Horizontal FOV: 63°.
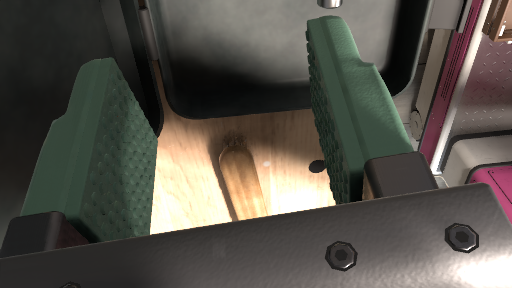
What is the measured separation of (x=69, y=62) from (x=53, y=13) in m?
0.03

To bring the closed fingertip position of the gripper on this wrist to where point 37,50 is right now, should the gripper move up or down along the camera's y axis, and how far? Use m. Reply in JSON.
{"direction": "up", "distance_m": 0.029}

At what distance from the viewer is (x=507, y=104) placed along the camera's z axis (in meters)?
1.24

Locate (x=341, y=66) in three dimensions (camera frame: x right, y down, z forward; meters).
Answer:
(0.020, -0.018, 0.098)

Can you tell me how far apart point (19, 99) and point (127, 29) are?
90 millimetres

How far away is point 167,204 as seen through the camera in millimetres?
436

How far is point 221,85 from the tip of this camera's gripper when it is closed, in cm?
21.6

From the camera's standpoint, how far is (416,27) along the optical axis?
0.985 feet

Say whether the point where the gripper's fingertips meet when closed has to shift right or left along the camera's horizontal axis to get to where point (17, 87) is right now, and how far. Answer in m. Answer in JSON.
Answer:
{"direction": "left", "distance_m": 0.105}

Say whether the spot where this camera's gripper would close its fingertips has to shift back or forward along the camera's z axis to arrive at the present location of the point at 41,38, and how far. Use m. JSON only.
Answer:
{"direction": "forward", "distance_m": 0.081}

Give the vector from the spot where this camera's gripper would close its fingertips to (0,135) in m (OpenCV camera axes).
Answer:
(-0.110, 0.014, 0.066)

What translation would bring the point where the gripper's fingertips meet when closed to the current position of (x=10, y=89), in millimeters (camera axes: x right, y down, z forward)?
(-106, -8, 68)

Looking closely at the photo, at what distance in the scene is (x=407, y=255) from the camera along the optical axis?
61mm

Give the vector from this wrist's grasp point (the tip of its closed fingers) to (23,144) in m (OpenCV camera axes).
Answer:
(-0.107, 0.018, 0.081)

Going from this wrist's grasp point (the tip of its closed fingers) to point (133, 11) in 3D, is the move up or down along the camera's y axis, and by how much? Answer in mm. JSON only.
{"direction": "up", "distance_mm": 65}

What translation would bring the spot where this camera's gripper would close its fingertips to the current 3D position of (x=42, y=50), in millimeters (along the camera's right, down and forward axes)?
(-99, -30, 83)

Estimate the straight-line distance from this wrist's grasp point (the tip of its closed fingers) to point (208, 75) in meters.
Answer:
0.21

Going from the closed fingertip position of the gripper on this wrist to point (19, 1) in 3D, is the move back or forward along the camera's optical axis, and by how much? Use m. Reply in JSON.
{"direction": "forward", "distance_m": 0.065}

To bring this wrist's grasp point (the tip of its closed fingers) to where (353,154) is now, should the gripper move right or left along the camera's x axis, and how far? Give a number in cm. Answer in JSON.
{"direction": "right", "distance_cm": 3.0}
